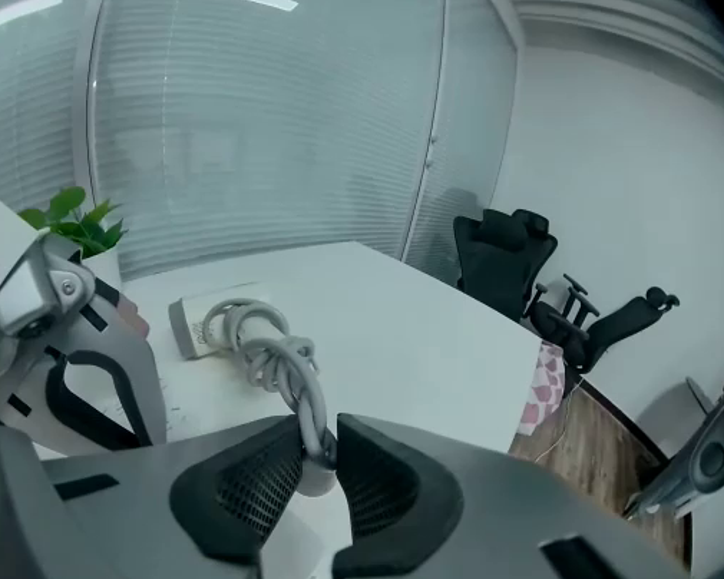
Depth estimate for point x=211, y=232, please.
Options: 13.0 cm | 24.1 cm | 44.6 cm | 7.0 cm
44.6 cm

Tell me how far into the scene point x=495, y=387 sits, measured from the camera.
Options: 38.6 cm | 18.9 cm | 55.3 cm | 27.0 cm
27.0 cm

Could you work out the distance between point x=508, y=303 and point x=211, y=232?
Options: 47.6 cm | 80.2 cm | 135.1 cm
135.1 cm

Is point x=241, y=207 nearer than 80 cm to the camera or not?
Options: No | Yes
Yes

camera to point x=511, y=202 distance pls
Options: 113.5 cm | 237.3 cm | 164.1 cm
164.1 cm

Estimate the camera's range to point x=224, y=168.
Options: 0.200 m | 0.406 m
0.406 m

